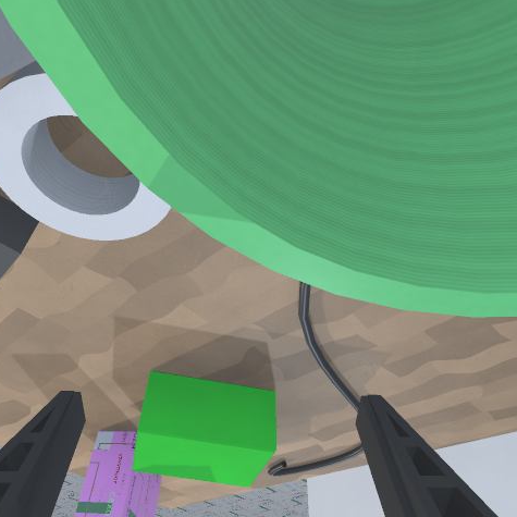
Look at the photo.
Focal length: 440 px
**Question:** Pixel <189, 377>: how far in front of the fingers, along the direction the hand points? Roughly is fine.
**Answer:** 4 in

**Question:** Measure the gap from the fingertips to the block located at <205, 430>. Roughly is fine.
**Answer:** 4 in

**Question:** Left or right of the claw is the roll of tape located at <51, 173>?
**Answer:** Left

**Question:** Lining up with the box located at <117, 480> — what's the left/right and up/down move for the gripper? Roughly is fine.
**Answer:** Left: 3 in and down: 6 in

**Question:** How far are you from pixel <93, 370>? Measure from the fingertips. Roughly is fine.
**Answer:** 5 in

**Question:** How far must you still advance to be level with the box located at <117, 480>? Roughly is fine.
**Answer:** 3 in

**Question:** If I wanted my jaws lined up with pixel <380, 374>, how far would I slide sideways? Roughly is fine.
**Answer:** Right: 3 in

